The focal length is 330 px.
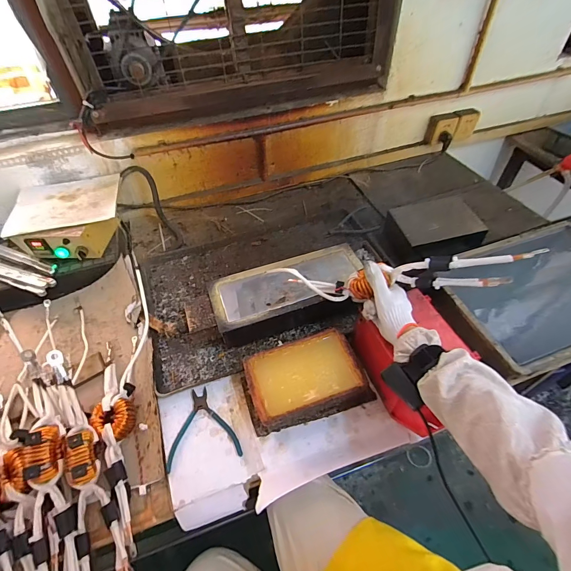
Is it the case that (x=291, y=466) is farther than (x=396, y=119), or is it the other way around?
(x=396, y=119)

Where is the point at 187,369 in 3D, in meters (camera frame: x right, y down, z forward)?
(-0.203, 0.175, 0.687)

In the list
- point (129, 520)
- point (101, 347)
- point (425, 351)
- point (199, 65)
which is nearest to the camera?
point (425, 351)

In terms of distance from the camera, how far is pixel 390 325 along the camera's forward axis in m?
0.53

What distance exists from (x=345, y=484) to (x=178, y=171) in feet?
4.17

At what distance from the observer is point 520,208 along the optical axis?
3.418ft

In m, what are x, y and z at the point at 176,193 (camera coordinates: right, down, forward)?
(-0.348, -0.294, 1.057)

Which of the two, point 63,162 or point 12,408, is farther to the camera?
point 63,162

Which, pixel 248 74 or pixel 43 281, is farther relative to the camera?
pixel 248 74

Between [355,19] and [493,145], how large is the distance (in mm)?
856

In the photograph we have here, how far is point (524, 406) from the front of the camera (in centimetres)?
35.9

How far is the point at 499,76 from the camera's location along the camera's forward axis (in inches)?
49.04

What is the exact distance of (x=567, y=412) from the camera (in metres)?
1.49

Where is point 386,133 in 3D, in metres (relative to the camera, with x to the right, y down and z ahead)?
(0.354, -0.534, 1.158)

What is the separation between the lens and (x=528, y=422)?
337 mm

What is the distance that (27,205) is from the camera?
86.4 centimetres

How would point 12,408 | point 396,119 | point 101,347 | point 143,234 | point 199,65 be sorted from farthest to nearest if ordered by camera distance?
1. point 396,119
2. point 143,234
3. point 199,65
4. point 101,347
5. point 12,408

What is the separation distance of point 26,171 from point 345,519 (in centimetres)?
109.1

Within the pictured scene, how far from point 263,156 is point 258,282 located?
0.52m

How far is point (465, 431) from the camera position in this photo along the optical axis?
0.39 m

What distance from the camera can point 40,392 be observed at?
1.885 ft

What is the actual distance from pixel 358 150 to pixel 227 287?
0.77 m

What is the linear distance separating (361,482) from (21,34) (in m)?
1.68
